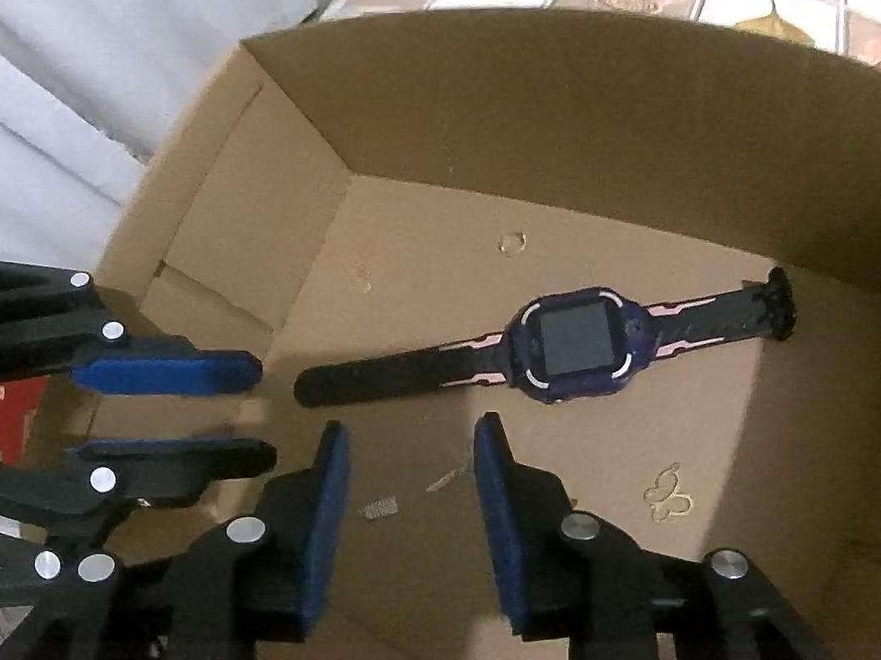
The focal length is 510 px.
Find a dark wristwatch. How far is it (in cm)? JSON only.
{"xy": [579, 344], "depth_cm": 18.4}
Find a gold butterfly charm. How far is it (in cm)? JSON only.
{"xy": [667, 500], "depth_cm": 16.1}
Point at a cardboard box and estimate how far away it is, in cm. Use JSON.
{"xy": [378, 184], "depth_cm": 27.7}
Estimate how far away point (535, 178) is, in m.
0.213
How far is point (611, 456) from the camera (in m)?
0.177
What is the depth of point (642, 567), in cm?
6.2
